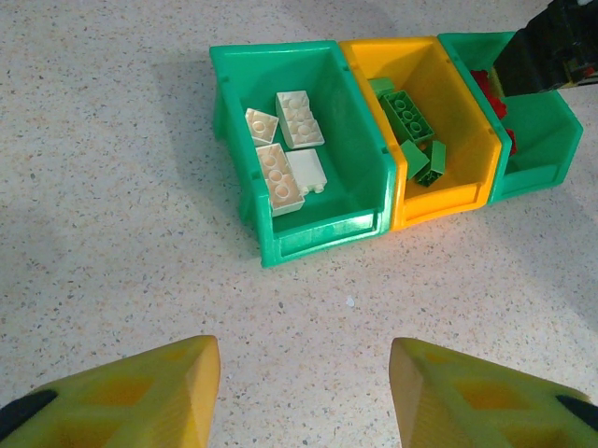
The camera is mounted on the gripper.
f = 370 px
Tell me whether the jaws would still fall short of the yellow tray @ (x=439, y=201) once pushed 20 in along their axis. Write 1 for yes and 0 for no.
0
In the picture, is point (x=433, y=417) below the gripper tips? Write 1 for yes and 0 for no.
1.
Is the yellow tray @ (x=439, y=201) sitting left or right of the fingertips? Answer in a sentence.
To line up with the yellow tray @ (x=439, y=201), the gripper must shift right.
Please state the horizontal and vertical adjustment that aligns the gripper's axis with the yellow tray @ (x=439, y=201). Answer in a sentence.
The gripper should go 4.9 in to the right and 2.5 in down.
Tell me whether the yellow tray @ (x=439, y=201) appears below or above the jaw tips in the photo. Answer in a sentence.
The yellow tray @ (x=439, y=201) appears above the jaw tips in the photo.
